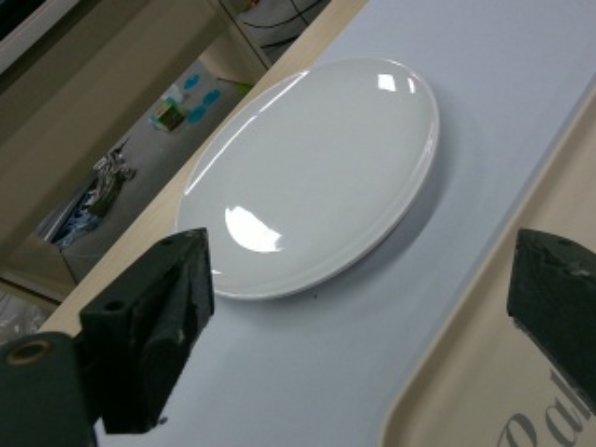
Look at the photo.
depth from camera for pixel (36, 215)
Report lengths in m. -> approx. 1.331 m
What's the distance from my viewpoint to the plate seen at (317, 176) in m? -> approx. 0.279 m
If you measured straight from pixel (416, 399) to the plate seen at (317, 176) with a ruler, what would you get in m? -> approx. 0.161 m
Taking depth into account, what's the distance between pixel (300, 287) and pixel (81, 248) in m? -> approx. 1.833 m
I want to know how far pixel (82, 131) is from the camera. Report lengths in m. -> approx. 1.326 m
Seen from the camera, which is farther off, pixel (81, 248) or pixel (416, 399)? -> pixel (81, 248)
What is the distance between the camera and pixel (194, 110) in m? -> approx. 2.008 m
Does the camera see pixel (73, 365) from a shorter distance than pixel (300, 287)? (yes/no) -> yes
